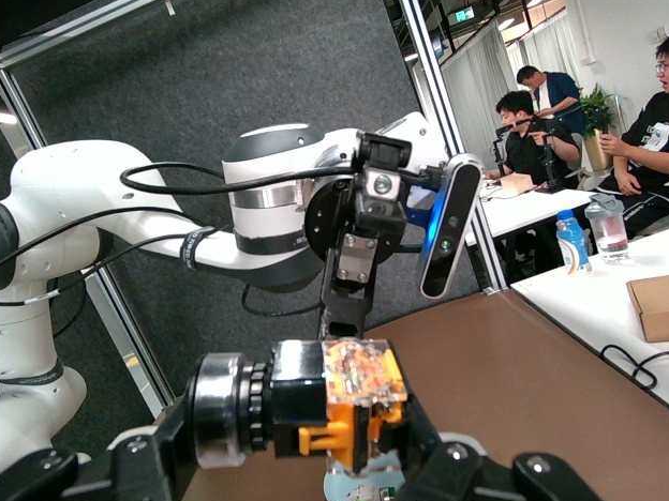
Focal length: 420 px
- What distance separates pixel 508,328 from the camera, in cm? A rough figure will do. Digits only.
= 107
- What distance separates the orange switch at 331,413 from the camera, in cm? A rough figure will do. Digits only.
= 12
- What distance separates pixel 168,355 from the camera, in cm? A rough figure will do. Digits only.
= 144
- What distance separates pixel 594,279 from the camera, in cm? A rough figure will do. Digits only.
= 114
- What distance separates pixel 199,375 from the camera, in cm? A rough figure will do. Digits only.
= 13
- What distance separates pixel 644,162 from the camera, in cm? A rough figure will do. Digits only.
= 220
